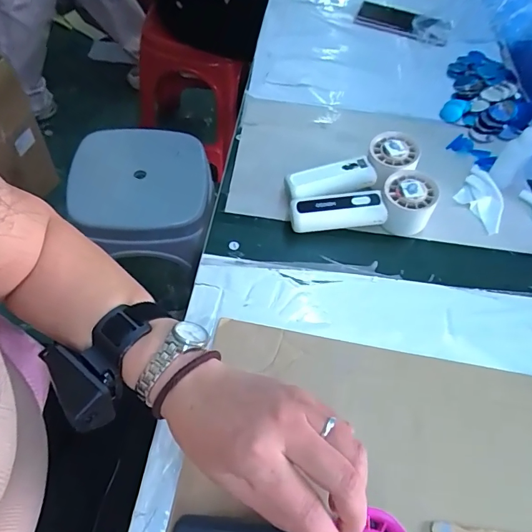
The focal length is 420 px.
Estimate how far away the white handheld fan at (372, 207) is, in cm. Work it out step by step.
Opposite edges: (290, 202), (437, 202)
Actual size ≈ 16.2 cm
Size in the image = 437 - 290 = 147 px
Distance from the camera = focal length × actual size / size in the image = 420 × 16.2 / 147 = 46.3 cm
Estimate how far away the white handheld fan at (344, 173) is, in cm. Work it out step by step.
Opposite edges: (289, 198), (415, 143)
Actual size ≈ 15.9 cm
Size in the image = √((415 - 289)² + (198 - 143)²) = 137 px
Distance from the camera = focal length × actual size / size in the image = 420 × 15.9 / 137 = 48.7 cm
